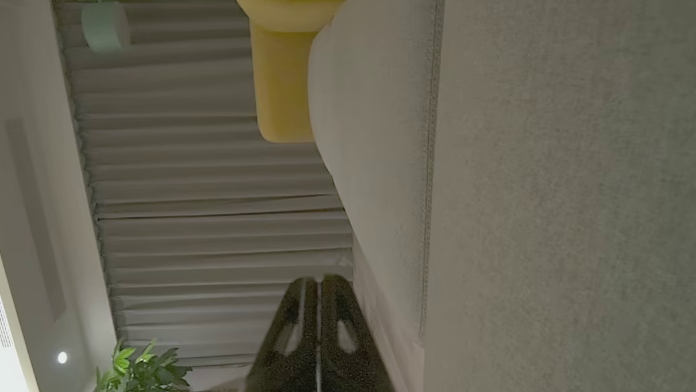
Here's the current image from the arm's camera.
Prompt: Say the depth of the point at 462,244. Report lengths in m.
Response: 0.32 m from the camera.

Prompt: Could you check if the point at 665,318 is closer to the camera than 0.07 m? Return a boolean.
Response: False

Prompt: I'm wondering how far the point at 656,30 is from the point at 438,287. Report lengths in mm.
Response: Around 252 mm.

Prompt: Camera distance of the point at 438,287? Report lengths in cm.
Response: Roughly 38 cm from the viewpoint.

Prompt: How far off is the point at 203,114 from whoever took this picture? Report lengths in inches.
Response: It's 146 in away.

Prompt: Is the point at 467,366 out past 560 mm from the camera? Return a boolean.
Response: False

